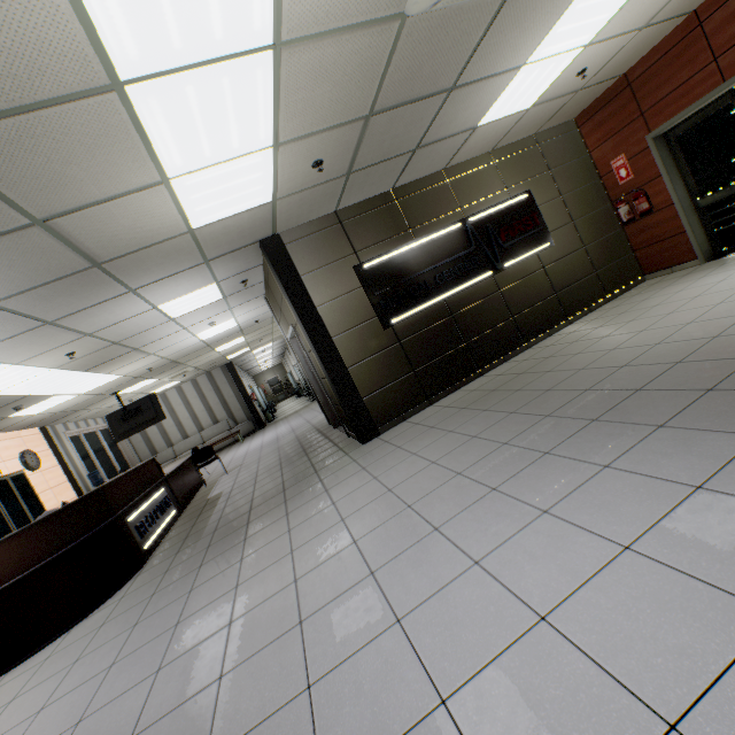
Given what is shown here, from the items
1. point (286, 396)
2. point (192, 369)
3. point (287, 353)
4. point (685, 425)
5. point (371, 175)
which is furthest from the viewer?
point (286, 396)

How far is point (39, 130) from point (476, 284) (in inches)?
210

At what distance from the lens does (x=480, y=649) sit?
1.49m

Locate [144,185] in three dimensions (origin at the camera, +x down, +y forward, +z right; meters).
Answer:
(-1.50, 3.02, -1.84)

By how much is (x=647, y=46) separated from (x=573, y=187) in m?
1.97

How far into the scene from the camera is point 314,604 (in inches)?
90.7

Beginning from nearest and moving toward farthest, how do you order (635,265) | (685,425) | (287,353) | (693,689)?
(693,689)
(685,425)
(635,265)
(287,353)

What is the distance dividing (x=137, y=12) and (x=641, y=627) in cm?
344

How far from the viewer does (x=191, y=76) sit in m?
2.29

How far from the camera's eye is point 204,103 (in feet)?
8.34

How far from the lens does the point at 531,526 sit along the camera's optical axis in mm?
2037

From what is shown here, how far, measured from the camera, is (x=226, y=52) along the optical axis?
2.25 meters

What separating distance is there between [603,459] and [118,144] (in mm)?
3820

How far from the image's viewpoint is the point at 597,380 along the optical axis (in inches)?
139

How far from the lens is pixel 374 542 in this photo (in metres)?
2.66

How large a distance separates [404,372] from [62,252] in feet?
13.9

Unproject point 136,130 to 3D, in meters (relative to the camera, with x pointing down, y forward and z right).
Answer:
(-1.61, 2.49, -1.57)

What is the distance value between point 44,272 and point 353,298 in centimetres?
351

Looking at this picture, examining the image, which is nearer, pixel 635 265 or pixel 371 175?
pixel 371 175

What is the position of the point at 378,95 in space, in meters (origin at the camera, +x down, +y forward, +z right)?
(-2.50, 3.39, 0.10)

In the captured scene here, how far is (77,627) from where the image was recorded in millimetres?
3895

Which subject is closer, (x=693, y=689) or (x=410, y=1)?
(x=693, y=689)
